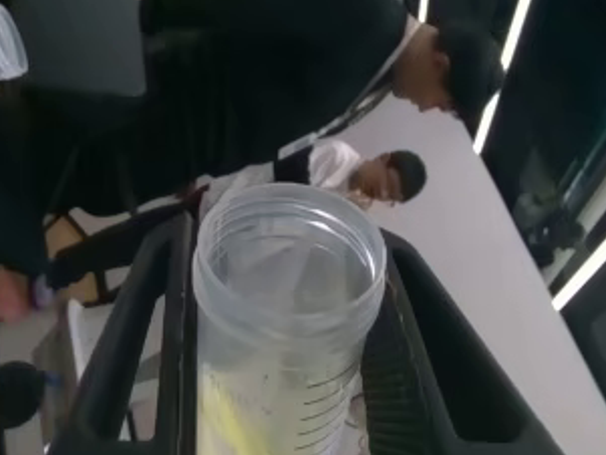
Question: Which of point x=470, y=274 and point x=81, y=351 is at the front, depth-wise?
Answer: Point x=81, y=351.

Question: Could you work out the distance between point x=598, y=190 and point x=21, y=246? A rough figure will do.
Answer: About 395 cm.

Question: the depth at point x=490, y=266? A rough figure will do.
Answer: About 343 cm.

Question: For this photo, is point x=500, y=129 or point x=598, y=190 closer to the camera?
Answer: Point x=598, y=190.

